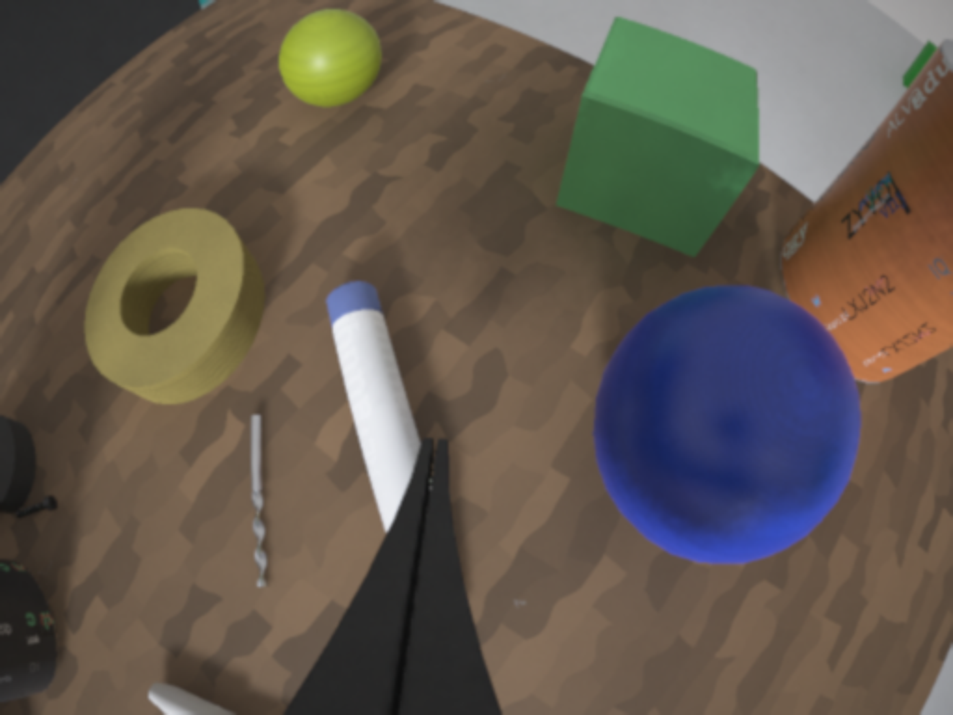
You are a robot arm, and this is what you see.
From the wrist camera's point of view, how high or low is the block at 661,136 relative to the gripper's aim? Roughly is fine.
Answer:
The block at 661,136 is 7 centimeters up.
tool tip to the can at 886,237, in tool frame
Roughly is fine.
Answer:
It's 12 centimeters right, 5 centimeters up and 2 centimeters forward.
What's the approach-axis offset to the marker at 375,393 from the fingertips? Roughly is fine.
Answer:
About 2 centimeters.
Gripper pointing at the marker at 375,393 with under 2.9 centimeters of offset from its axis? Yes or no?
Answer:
Yes.
